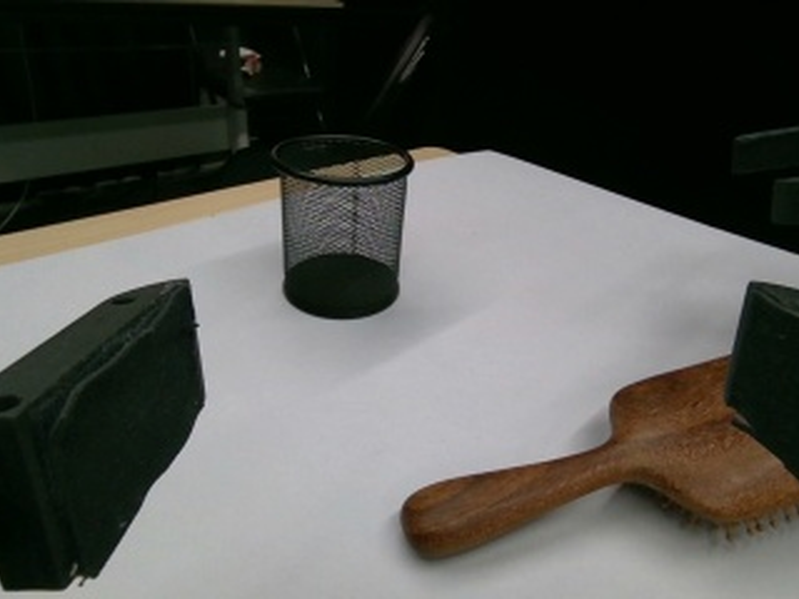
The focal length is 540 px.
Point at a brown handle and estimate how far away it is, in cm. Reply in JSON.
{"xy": [460, 512], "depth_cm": 22.0}
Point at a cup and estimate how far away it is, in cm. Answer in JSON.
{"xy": [360, 270], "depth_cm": 34.9}
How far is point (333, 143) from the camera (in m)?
0.369
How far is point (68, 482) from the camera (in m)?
0.063
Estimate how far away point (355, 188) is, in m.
0.315
